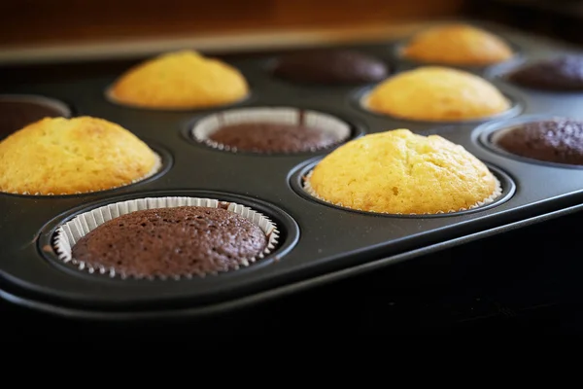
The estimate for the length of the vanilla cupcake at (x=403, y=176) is 6.5 cm.
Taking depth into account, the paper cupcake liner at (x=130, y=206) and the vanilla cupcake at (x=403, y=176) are 9.2 cm apart.
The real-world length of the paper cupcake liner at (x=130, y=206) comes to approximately 7.0 cm.
